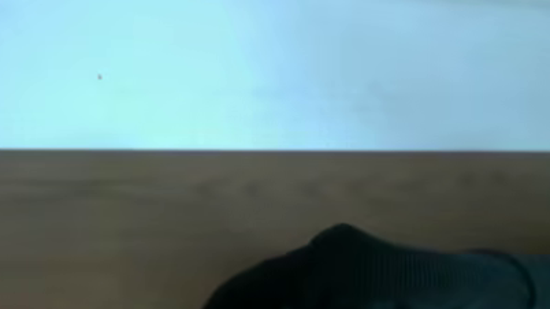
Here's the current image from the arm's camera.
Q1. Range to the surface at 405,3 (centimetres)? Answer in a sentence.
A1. The range from the camera to the surface at 405,3 is 71.0 cm.

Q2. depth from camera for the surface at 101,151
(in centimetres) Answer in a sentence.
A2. The estimated depth of the surface at 101,151 from the camera is 89.6 cm.

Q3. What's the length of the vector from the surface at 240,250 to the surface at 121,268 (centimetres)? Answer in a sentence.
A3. Measured point to point, the surface at 240,250 and the surface at 121,268 are 18.7 cm apart.

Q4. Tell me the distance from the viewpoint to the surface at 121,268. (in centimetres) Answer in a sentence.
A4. The surface at 121,268 has a depth from the camera of 71.5 cm.

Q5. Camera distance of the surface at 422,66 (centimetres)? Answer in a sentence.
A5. The range from the camera to the surface at 422,66 is 80.2 cm.

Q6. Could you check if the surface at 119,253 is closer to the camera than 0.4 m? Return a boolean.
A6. False

